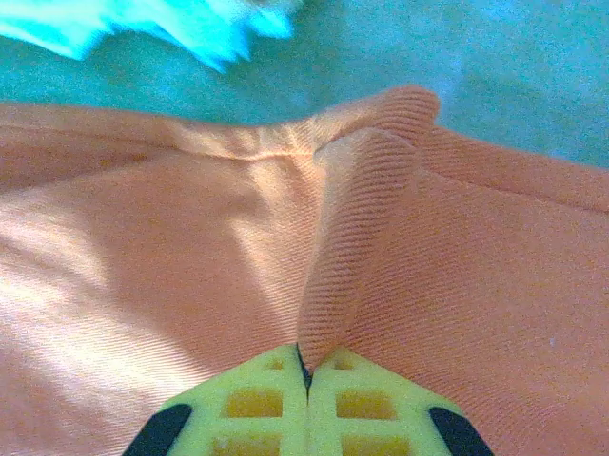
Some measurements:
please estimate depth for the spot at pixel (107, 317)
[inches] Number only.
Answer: 6.7
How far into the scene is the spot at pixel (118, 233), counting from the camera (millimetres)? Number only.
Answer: 175
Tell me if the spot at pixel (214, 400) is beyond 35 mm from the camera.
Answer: yes
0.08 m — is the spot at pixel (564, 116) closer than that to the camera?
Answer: no
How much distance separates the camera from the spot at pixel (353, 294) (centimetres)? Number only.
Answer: 9.1
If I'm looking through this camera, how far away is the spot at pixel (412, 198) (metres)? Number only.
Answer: 0.149
